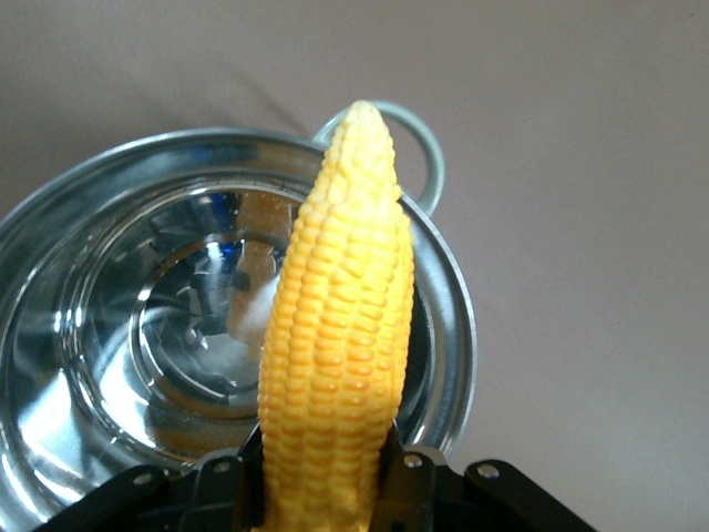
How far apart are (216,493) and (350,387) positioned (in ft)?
0.130

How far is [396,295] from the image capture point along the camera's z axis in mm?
118

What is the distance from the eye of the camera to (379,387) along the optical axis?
11.5cm

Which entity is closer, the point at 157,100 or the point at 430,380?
the point at 430,380

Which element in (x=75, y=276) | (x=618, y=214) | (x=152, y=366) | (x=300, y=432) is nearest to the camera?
(x=300, y=432)

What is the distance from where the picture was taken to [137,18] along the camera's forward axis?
274 millimetres

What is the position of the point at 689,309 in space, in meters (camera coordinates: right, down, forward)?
(0.356, 0.045, 0.454)

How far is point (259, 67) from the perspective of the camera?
299 mm

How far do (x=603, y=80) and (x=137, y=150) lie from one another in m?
0.385

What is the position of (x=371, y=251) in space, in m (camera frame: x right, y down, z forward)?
(0.004, -0.004, 0.114)

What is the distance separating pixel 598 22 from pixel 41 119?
0.434m

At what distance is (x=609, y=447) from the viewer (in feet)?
1.499

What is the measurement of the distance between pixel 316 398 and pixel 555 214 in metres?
0.344

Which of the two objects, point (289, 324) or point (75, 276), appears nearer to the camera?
point (289, 324)

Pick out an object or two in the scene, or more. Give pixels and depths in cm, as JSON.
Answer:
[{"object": "corn", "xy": [338, 333], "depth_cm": 11.1}]

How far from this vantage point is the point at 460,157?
1.150 ft

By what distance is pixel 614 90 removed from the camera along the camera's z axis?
0.380 metres

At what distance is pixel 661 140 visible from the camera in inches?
15.94
